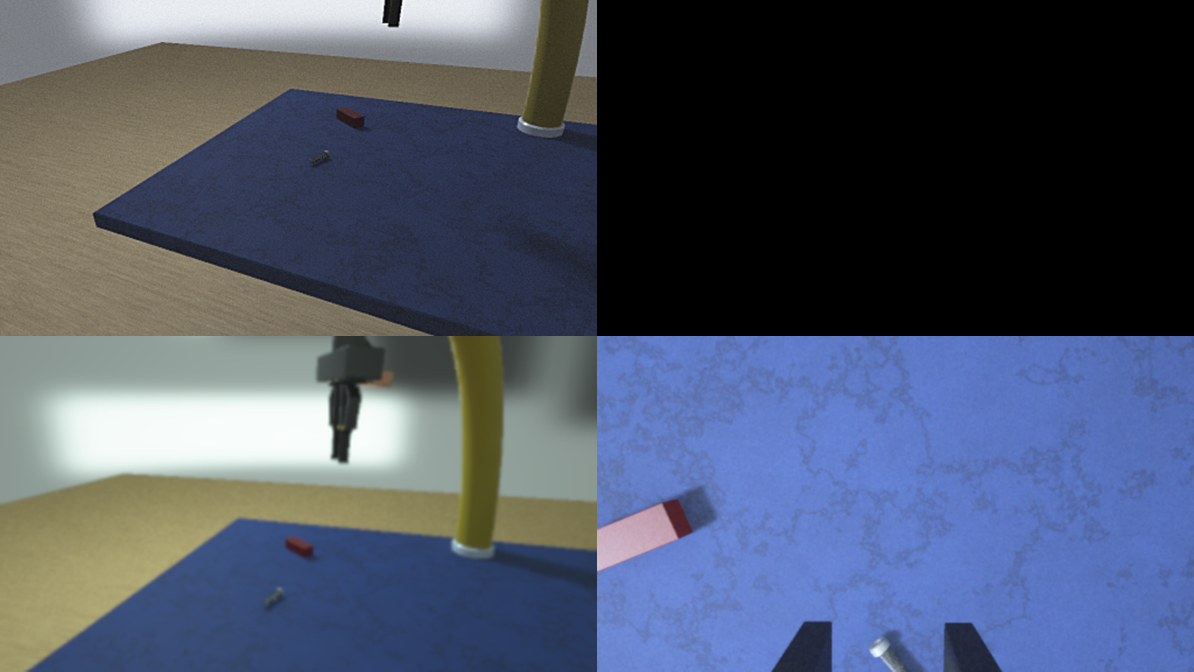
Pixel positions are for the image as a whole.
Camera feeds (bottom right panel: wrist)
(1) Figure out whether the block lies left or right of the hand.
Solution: left
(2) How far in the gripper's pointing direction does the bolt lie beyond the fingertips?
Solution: 24.2 cm
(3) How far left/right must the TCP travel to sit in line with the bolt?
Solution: left 0.2 cm
